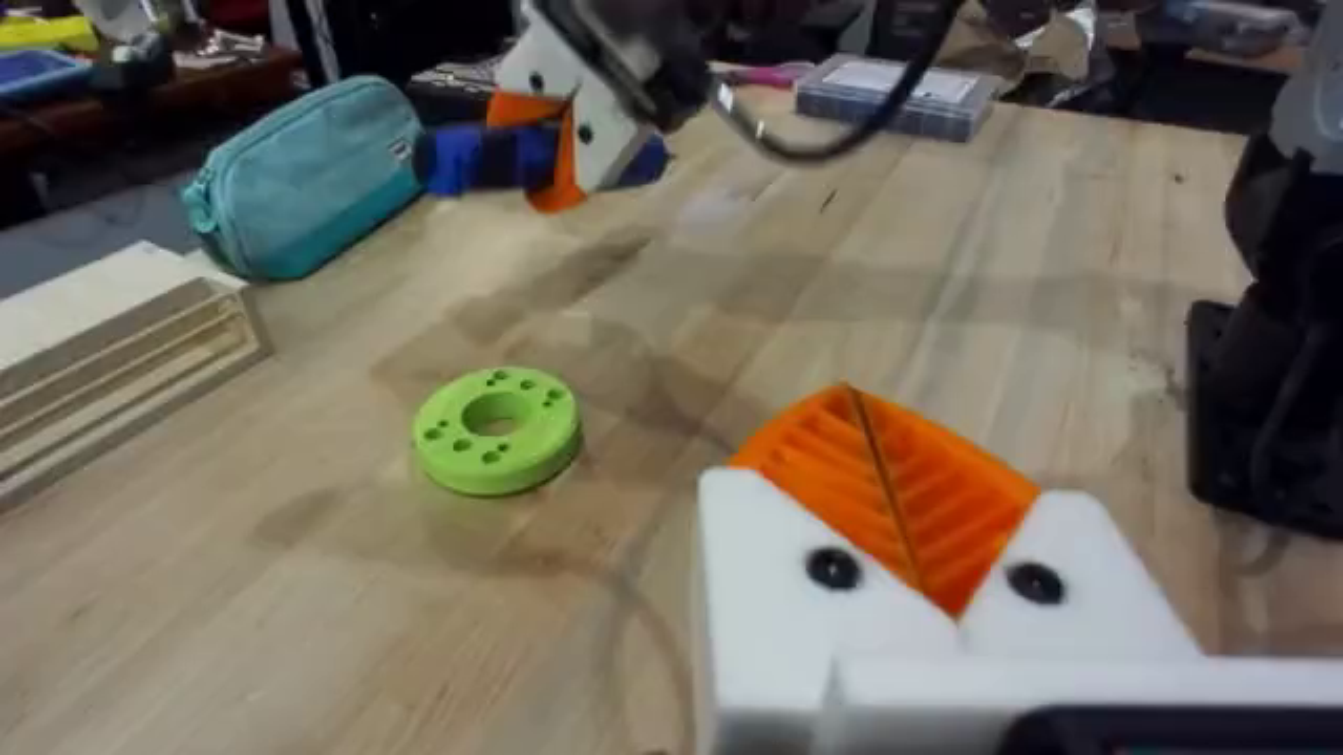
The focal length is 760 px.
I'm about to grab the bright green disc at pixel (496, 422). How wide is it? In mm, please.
Around 88 millimeters

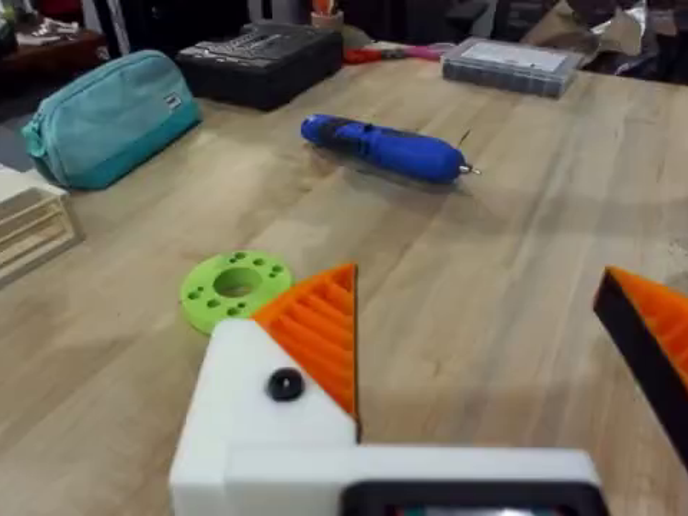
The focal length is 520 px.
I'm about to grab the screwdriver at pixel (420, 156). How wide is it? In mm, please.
Around 43 millimeters

